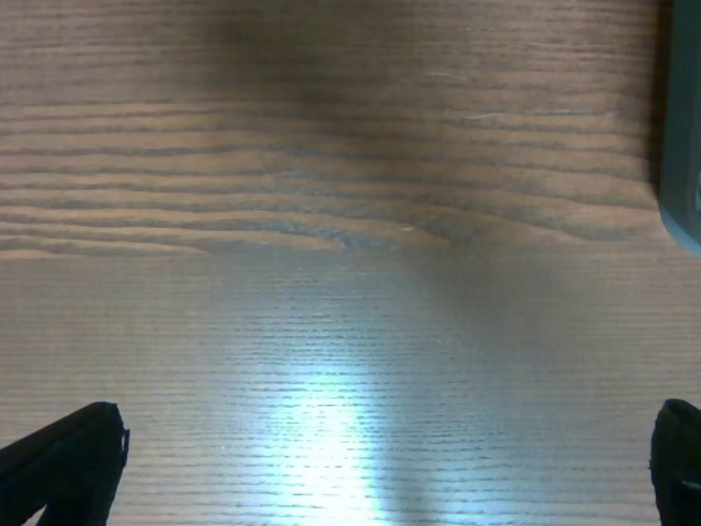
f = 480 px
Could you tell me how far apart point (608, 420) and point (216, 82) really are?
about 30 cm

I'd like the distance from the camera to point (663, 145).
about 26 cm

How much is the distance from point (618, 405) to point (81, 241)?
about 32 cm

